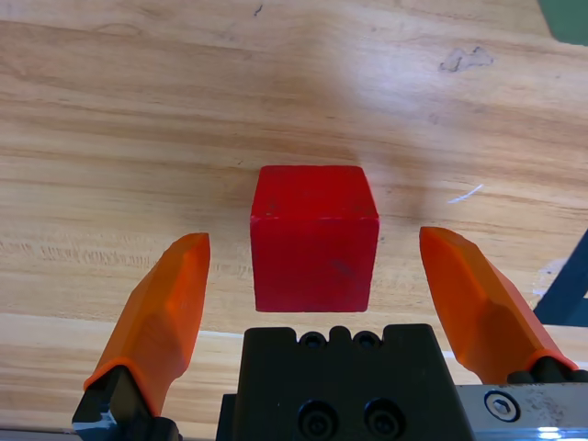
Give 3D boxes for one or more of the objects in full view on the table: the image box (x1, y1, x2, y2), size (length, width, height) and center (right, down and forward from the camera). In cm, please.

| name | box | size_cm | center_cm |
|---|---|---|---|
| red cube | [250, 165, 379, 312] | [3.7, 3.5, 4.7] | [0.6, 0.3, 13.1] |

